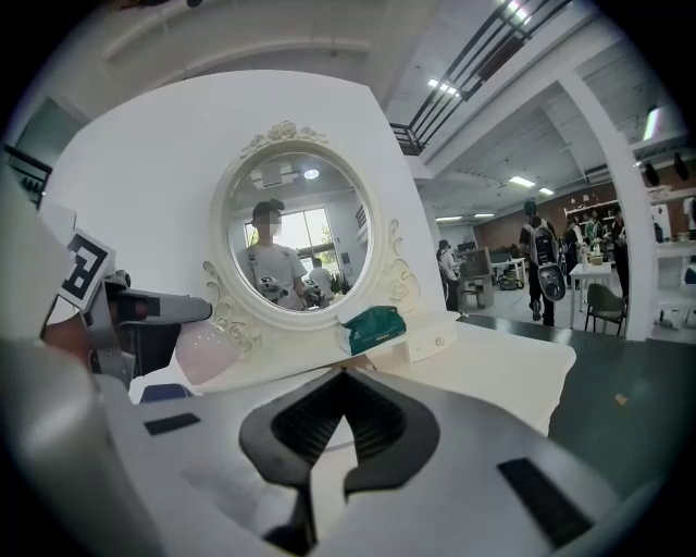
(1) I'm trying to tell which is farther from the camera, the pink bottle @ 210,350 or the point at 328,174.
Solution: point at 328,174
(2) Based on this photo, what's the distance between the point at 369,243 and the point at 328,174 (m)? Number only.
Solution: 0.276
(3) Quick one: depth of the point at 351,233 (m)? Number only.
Solution: 0.511
(4) Judging from the image, how far is the point at 387,231 from the pink bottle @ 210,350 (m)? Number only.
Solution: 0.500
(5) Where along the depth axis is the point at 369,243, counting from the camera (m)? Number only.
Solution: 0.506
(6) Camera-to-point at 387,231 range (m)? Number only.
Solution: 0.488
(7) Tell me the distance from the viewpoint to the point at 405,246. Measure in m. Number only.
Solution: 0.508
